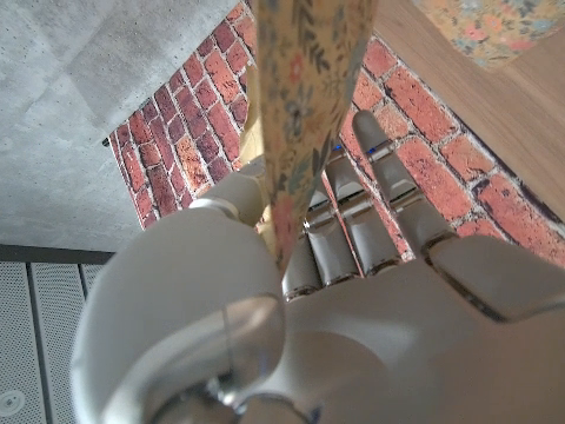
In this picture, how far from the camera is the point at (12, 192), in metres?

Around 1.080 metres.

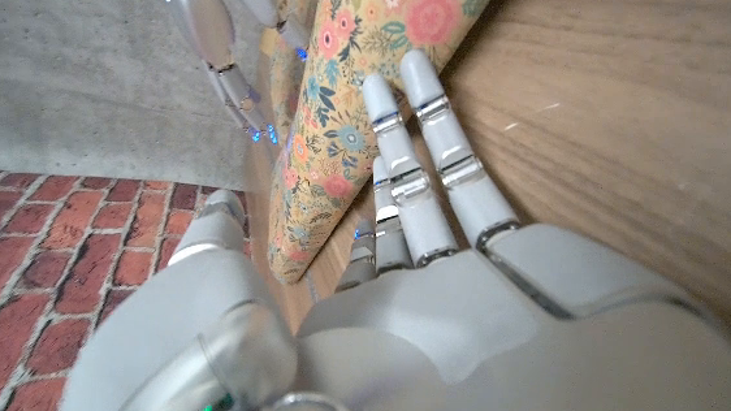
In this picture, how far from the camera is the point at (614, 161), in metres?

Around 0.104 metres.

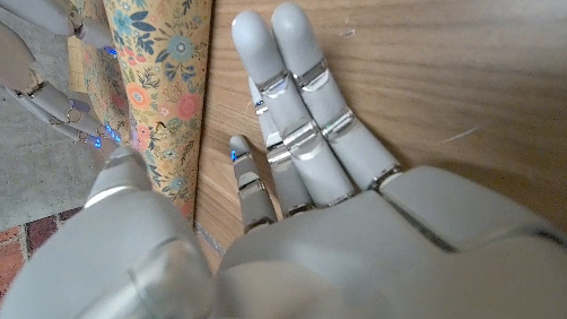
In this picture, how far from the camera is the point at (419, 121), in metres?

Around 0.093 metres.

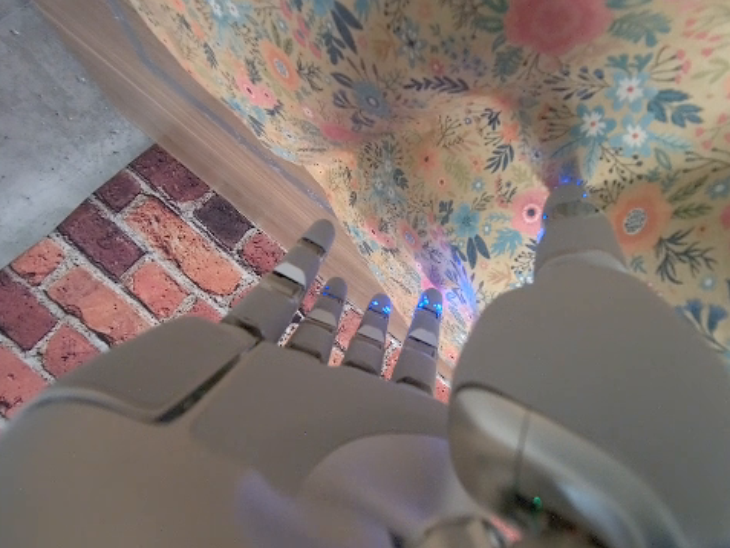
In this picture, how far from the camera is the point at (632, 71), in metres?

Around 0.083 metres.

